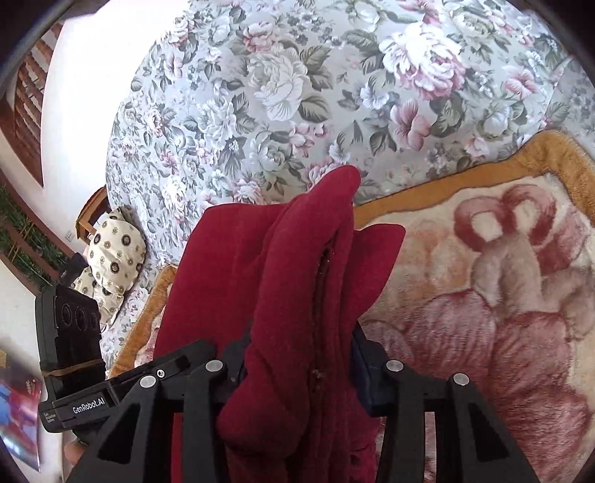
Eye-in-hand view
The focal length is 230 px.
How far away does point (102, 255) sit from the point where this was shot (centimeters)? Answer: 51.5 cm
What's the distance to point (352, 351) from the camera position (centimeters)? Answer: 9.1 cm
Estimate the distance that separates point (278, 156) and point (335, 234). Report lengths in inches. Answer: 11.4 in
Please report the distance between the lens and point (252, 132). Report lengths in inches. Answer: 13.4 in
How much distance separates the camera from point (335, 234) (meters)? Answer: 0.106 m
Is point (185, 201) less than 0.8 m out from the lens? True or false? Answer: True
